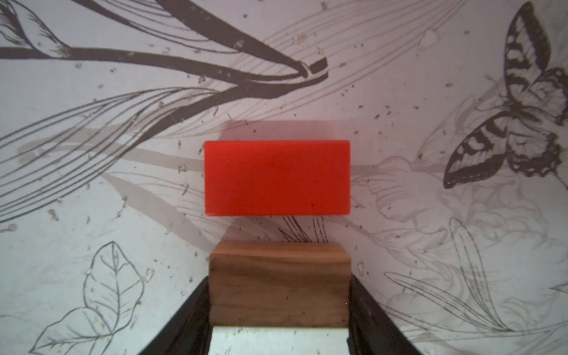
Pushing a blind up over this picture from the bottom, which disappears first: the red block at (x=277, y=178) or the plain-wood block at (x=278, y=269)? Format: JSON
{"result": "the plain-wood block"}
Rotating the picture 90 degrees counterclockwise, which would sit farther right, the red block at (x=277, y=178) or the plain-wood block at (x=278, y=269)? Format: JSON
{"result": "the plain-wood block"}
